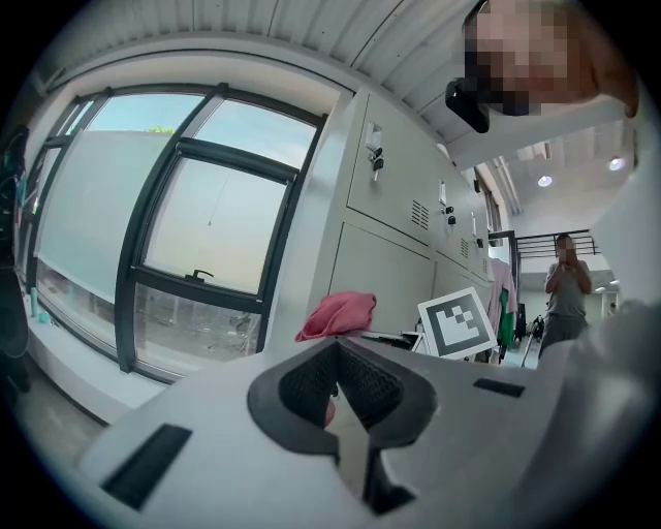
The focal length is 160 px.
(1) Where along the depth axis is the bunched pink cloth at <340, 313>, counting from the camera? Round it.
Solution: 19 cm or so.
(2) The spot at <426, 285>: more than 10 cm from the lens or not?
Solution: yes
(3) Tell me which of the spot at <334, 145> and the spot at <342, 360> is more distant from the lens.
Solution: The spot at <334, 145>, I'd say.
(4) Farther one, the spot at <327, 216> or the spot at <391, 147>?
Solution: the spot at <391, 147>
